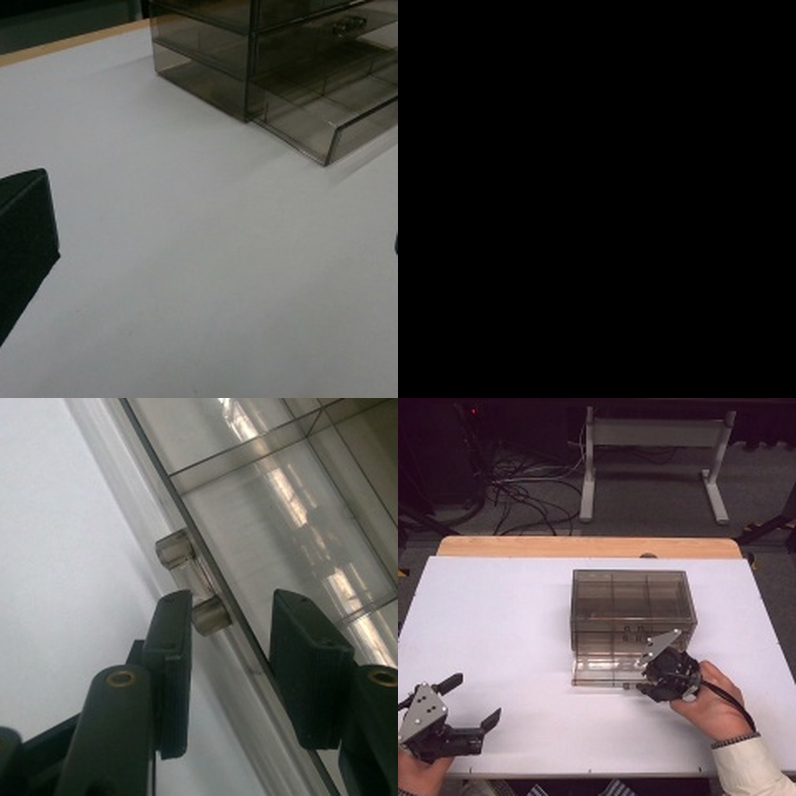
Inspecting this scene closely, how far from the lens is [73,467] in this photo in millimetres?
139

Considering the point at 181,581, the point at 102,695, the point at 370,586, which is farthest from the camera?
the point at 370,586

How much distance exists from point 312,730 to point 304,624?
2.2cm

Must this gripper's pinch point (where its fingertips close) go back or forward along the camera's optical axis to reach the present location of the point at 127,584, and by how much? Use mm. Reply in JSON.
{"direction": "forward", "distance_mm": 20}

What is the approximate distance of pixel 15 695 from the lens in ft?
0.399

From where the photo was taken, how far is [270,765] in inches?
4.35

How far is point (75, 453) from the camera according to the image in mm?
140

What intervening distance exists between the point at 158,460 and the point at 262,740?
0.109 metres

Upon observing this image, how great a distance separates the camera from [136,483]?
14.0 centimetres

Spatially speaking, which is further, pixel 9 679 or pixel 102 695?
pixel 9 679

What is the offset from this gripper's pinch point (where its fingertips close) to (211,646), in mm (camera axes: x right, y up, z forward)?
(-3, -9, 5)

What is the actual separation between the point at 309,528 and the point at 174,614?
0.083m

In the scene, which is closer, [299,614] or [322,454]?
[299,614]

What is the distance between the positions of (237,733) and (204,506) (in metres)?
0.085

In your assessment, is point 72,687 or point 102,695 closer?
point 102,695

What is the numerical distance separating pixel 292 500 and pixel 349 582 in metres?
0.040

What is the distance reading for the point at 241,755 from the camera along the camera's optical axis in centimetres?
12.4

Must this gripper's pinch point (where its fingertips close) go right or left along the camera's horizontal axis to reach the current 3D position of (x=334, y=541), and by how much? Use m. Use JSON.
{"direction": "right", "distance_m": 0.046}

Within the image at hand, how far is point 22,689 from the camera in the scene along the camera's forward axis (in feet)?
0.400

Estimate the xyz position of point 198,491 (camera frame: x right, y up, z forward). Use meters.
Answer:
(0.000, 0.041, 0.142)

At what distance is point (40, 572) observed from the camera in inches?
5.12

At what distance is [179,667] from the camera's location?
68 millimetres

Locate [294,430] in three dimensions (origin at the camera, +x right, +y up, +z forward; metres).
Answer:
(0.040, 0.070, 0.151)

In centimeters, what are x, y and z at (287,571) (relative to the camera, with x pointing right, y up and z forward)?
(3.4, 1.0, 13.9)

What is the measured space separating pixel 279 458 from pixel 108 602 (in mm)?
90

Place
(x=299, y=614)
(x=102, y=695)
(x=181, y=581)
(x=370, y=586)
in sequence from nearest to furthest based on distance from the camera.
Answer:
(x=102, y=695) → (x=299, y=614) → (x=181, y=581) → (x=370, y=586)

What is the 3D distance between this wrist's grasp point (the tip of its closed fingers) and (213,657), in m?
0.015
